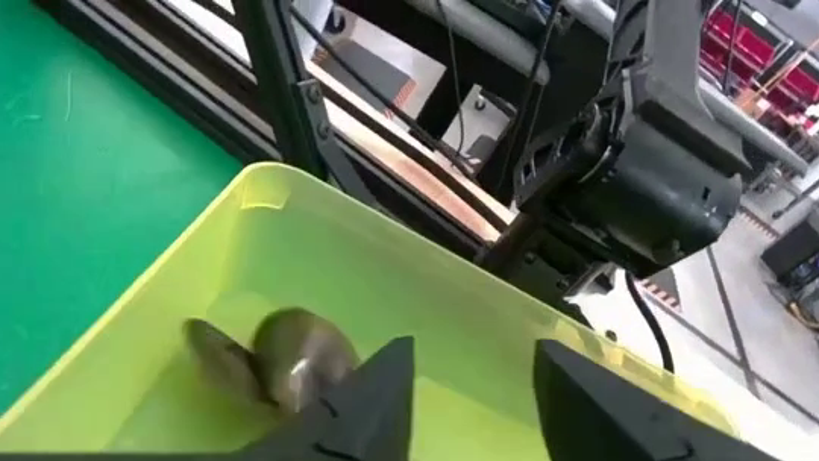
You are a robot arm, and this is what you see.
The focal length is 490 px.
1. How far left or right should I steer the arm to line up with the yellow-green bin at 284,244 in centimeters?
7.5 cm left.
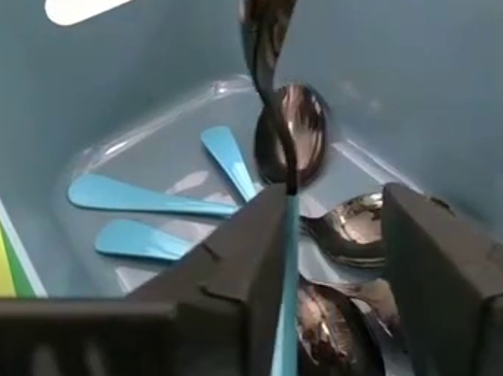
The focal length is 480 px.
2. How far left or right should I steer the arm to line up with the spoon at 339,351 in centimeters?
1.1 cm right.
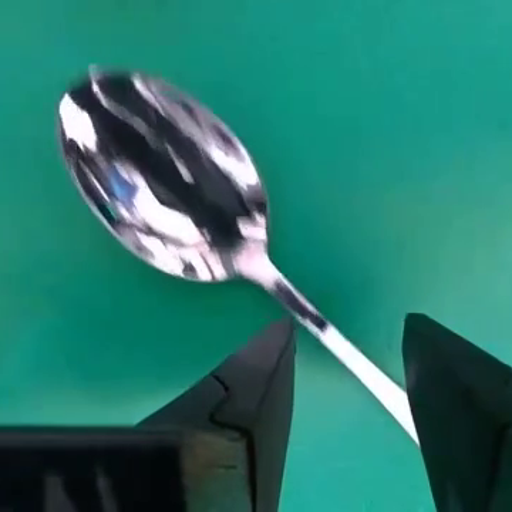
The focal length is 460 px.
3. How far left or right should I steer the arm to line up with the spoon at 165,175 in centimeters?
4.0 cm left.
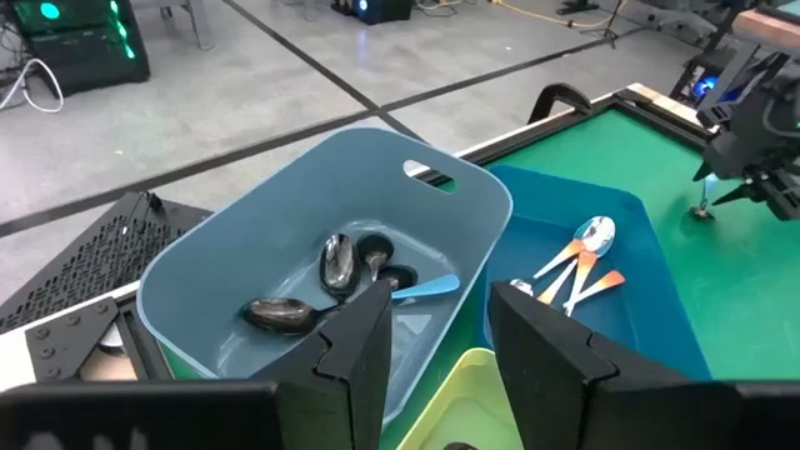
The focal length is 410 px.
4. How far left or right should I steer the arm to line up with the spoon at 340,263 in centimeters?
7.3 cm left.
